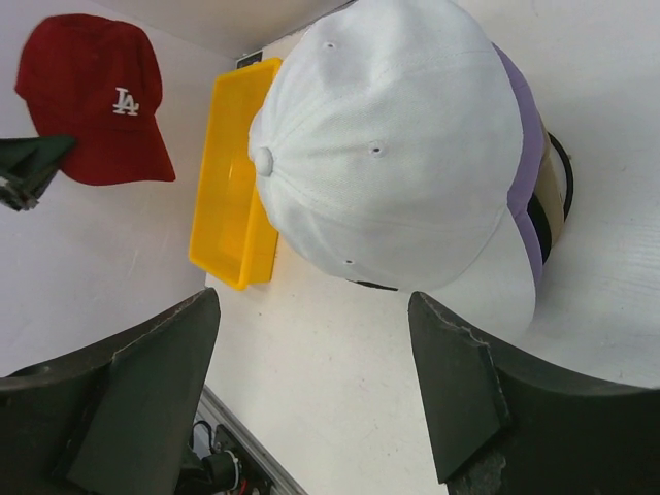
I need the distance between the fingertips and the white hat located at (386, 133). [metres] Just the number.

0.094

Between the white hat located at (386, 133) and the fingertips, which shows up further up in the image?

the white hat located at (386, 133)

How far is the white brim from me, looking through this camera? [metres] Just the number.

0.286

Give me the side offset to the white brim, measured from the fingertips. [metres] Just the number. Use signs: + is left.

-0.122

